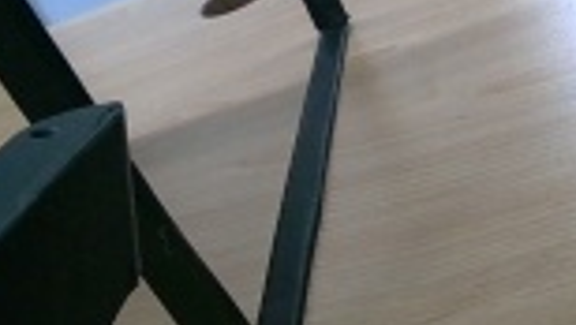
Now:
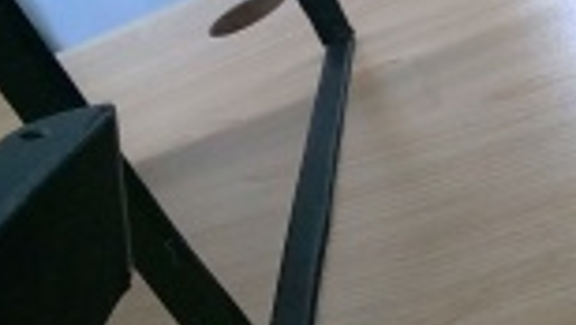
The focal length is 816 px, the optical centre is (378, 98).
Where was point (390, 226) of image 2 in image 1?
[383, 216]
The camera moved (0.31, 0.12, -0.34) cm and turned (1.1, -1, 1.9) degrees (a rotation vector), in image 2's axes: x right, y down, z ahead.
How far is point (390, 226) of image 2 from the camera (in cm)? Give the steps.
In image 1: (383, 216)
Lens distortion: small
Corrected for the turn = (383, 216) rotated by (-1.1, 1, -1.9) degrees = (401, 232)
Parallax in x = 401 - 390 = 11 px
Pixels from centre = 401 - 378 = 23 px
Depth = (focal length · move right - pixels from centre · move ahead) / parallax = (816 · 0.31 - 23 · (-0.34)) / 11 = (252.96 - (-7.82)) / 11 = 260.78 / 11 = 23.7 cm
